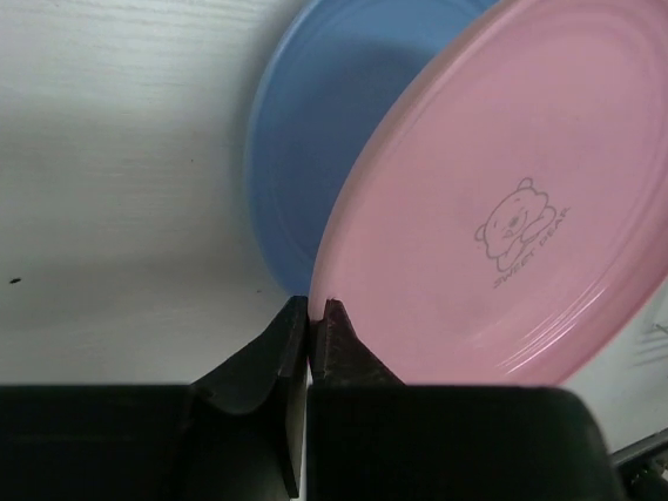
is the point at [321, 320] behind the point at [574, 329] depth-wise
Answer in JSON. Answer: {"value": false}
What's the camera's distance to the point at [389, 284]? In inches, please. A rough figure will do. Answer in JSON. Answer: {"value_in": 7}
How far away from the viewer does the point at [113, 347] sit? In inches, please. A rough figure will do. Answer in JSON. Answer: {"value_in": 9}
